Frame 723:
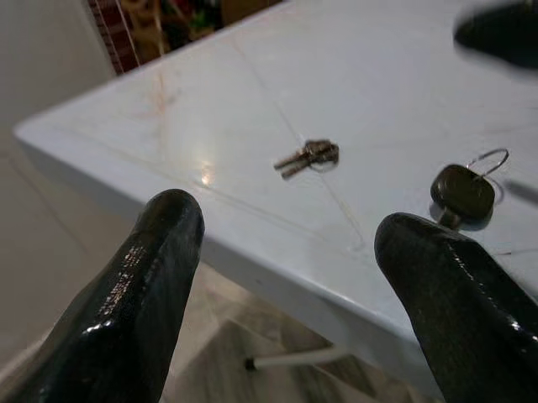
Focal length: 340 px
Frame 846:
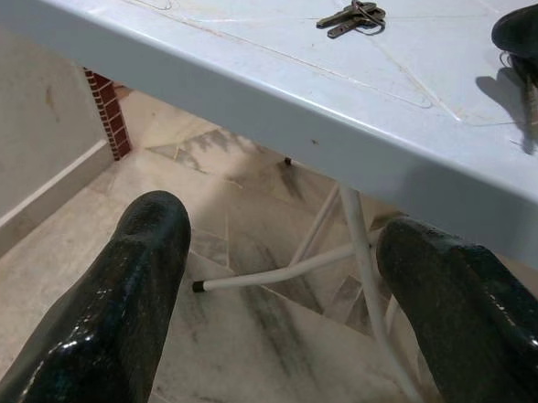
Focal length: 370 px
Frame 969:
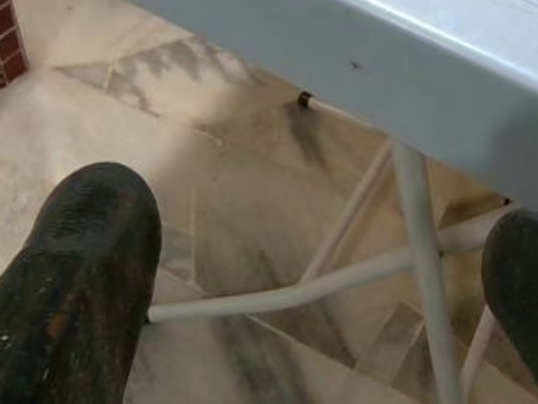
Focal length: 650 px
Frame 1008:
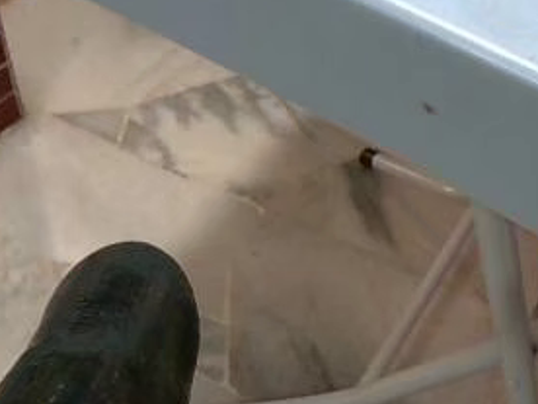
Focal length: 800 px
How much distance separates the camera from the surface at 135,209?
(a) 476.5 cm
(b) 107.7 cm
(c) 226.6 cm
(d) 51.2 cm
(b)
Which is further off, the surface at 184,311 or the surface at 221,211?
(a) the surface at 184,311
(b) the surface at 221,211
(b)
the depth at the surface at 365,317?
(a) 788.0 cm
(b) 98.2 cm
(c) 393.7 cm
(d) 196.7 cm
(b)
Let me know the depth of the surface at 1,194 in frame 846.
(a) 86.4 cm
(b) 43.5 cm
(a)
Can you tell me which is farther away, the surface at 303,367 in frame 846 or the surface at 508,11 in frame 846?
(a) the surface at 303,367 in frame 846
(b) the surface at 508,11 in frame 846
(a)
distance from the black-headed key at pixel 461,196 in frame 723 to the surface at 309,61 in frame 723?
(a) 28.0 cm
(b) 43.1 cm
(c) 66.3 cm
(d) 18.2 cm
(a)
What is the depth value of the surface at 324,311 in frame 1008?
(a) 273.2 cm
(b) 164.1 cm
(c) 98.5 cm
(c)
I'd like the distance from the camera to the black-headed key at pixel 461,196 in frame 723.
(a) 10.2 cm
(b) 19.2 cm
(b)
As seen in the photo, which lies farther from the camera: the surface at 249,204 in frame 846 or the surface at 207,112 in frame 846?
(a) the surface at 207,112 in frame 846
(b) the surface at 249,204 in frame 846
(b)
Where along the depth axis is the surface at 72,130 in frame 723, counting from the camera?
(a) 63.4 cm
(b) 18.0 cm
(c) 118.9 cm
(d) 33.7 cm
(d)
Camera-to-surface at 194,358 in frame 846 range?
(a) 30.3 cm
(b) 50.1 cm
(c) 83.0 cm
(c)
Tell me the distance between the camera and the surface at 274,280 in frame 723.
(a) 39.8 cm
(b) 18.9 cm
(b)
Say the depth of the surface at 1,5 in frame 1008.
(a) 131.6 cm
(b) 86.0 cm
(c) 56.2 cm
(a)
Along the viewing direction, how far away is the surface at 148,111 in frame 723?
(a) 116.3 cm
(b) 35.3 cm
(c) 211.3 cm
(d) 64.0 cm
(b)
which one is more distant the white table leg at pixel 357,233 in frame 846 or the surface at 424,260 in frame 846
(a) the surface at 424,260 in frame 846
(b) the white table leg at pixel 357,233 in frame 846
(b)
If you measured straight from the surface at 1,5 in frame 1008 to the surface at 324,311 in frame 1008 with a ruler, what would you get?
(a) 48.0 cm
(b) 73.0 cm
(b)
